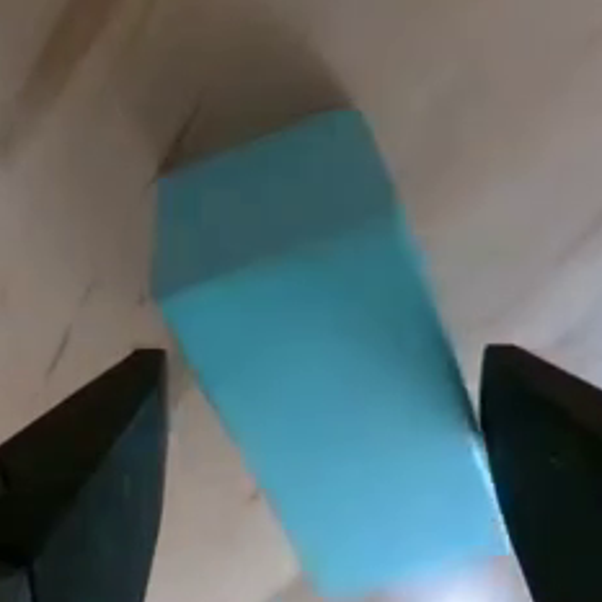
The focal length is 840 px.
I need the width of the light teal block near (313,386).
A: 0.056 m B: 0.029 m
B: 0.029 m
